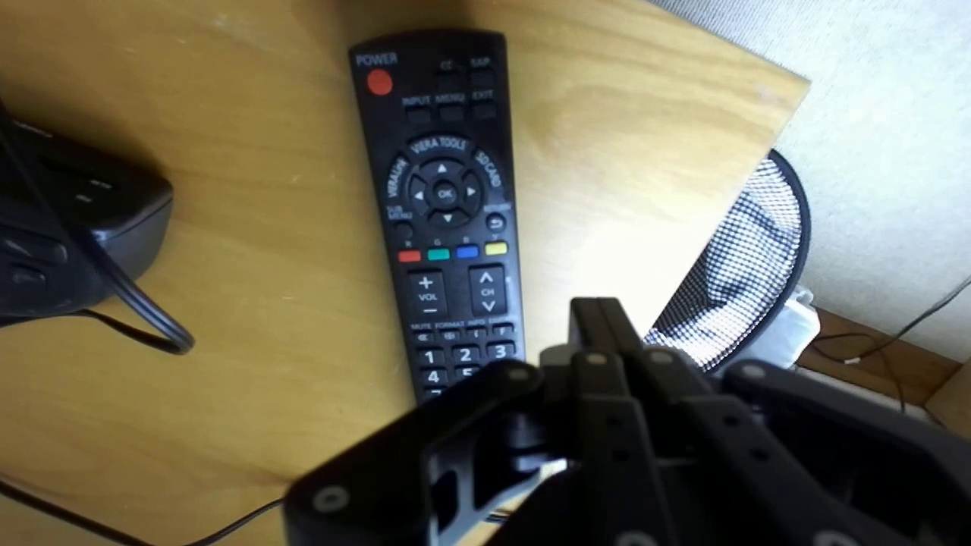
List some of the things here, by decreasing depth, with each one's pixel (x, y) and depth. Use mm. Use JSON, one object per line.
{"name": "black mesh wastebasket", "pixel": [755, 258], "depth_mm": 635}
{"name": "black cable", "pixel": [16, 494], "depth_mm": 288}
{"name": "black cable", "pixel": [134, 334], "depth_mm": 238}
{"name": "black electronic device", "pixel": [126, 208], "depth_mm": 193}
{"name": "black remote control", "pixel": [434, 105], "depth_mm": 182}
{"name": "black cable", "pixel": [179, 339], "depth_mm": 168}

